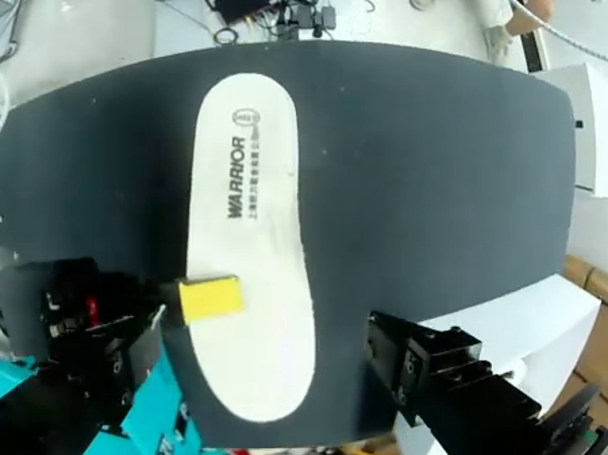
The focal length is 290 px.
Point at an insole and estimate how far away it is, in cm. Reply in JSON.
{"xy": [247, 251], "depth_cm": 17.9}
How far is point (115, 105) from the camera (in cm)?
30.5
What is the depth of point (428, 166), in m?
0.309
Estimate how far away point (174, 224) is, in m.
0.337
